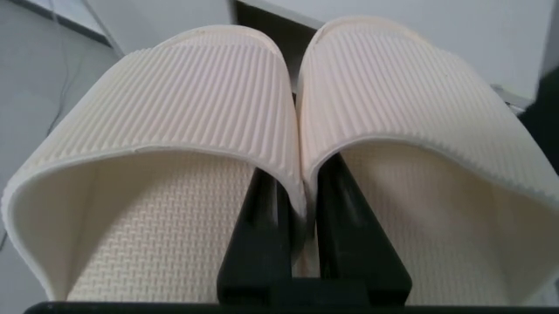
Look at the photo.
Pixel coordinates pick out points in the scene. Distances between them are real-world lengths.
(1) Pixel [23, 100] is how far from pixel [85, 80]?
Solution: 27.6 centimeters
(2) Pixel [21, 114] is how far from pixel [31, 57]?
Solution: 30.3 centimeters
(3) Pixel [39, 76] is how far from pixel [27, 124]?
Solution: 24.1 centimeters
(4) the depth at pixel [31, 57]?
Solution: 130.0 centimeters
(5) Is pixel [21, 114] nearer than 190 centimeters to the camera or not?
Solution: yes
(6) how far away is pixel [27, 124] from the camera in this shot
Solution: 117.4 centimeters
